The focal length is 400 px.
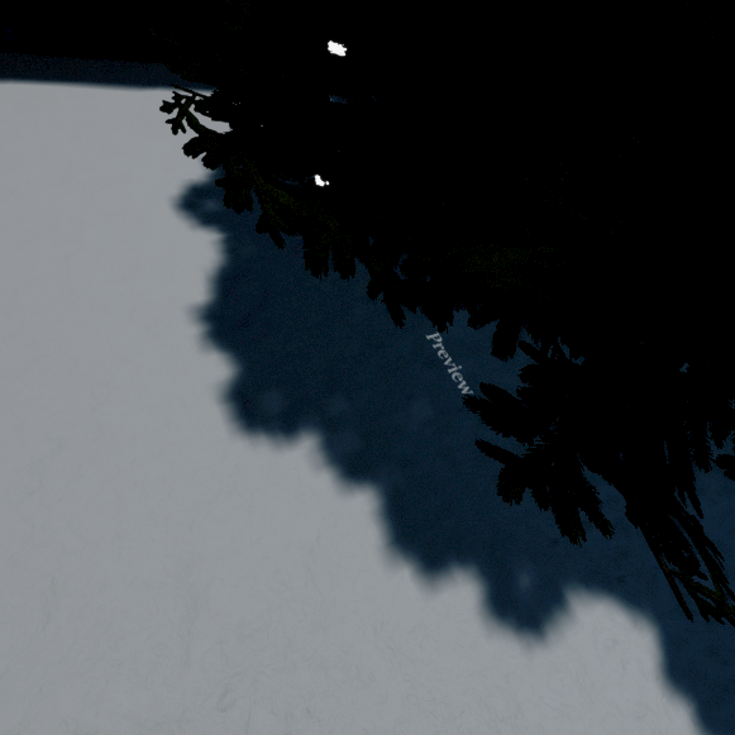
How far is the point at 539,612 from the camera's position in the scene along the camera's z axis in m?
2.49

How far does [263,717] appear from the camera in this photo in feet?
6.31

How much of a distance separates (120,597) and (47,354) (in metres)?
1.56

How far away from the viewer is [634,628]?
259 cm

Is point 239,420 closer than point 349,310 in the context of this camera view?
Yes

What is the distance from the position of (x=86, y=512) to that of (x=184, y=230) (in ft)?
7.55

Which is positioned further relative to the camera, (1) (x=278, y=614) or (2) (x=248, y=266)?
(2) (x=248, y=266)

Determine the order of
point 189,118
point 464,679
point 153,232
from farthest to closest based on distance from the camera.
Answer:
point 153,232 → point 189,118 → point 464,679

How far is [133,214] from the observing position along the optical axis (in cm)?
340

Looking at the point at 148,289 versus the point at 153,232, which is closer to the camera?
the point at 148,289

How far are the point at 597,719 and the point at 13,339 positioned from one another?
4.17 meters

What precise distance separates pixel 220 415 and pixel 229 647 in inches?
50.5

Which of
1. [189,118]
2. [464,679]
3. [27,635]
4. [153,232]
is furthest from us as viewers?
[153,232]

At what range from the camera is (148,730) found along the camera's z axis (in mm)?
1812

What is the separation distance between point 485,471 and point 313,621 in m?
1.51

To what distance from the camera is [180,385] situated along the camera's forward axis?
2.71 m

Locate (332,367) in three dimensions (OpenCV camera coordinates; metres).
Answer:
(-0.26, 0.00, 3.08)

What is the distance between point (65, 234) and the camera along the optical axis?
311cm

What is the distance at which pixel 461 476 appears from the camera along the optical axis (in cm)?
286

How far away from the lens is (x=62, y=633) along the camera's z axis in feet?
6.29

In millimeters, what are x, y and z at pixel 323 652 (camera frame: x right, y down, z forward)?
(-229, 1493, 2113)

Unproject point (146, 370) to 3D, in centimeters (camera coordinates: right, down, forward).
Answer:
(-146, 2, 270)

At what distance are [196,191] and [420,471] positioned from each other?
314 centimetres
